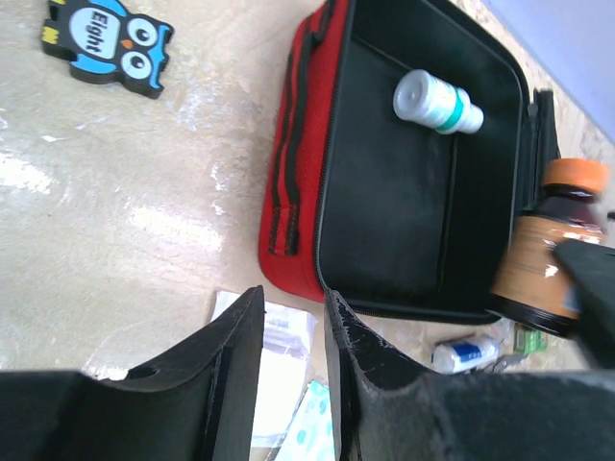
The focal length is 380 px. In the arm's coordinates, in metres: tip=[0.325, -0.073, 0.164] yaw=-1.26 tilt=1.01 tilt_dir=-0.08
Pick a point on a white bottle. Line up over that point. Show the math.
White bottle: pixel (428, 101)
Going straight down, the gripper lands at: (192, 276)
Offset right in the picture ≈ 0.194 m
Offset up in the picture ≈ 0.157 m
Picture right, in the arm's axes = (cos(yaw), sin(yaw)) = (cos(-1.26), sin(-1.26)) = (0.306, -0.952)
Picture up, in the arm's axes = (-sin(yaw), cos(yaw)) = (0.952, 0.306)
Move = offset right × picture right + offset up × picture up = 0.194 × (0.306, -0.952) + 0.157 × (0.952, 0.306) = (0.209, -0.137) m
Target = tip + move = (0.325, -0.073) + (0.209, -0.137) = (0.534, -0.210) m
Distance to move = √(0.209² + (-0.137)²) = 0.250 m
Lined up already (within 0.02 m)? 0.250 ≥ 0.02, so no
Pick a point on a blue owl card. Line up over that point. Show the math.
Blue owl card: pixel (110, 43)
Going straight down, the gripper lands at: (192, 276)
Offset right in the picture ≈ -0.061 m
Offset up in the picture ≈ 0.147 m
Picture right, in the arm's axes = (cos(yaw), sin(yaw)) = (cos(-1.26), sin(-1.26)) = (0.306, -0.952)
Picture up, in the arm's axes = (-sin(yaw), cos(yaw)) = (0.952, 0.306)
Move = offset right × picture right + offset up × picture up = -0.061 × (0.306, -0.952) + 0.147 × (0.952, 0.306) = (0.121, 0.103) m
Target = tip + move = (0.325, -0.073) + (0.121, 0.103) = (0.446, 0.030) m
Distance to move = √(0.121² + 0.103²) = 0.159 m
Lined up already (within 0.02 m)? 0.159 ≥ 0.02, so no
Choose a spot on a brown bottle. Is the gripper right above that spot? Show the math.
Brown bottle: pixel (534, 293)
Going straight down, the gripper lands at: (192, 276)
Offset right in the picture ≈ 0.135 m
Offset up in the picture ≈ -0.005 m
Picture right, in the arm's axes = (cos(yaw), sin(yaw)) = (cos(-1.26), sin(-1.26)) = (0.306, -0.952)
Picture up, in the arm's axes = (-sin(yaw), cos(yaw)) = (0.952, 0.306)
Move = offset right × picture right + offset up × picture up = 0.135 × (0.306, -0.952) + (-0.005) × (0.952, 0.306) = (0.037, -0.130) m
Target = tip + move = (0.325, -0.073) + (0.037, -0.130) = (0.362, -0.203) m
Distance to move = √(0.037² + (-0.130)²) = 0.135 m
Lined up (within 0.02 m)? 0.135 ≥ 0.02, so no
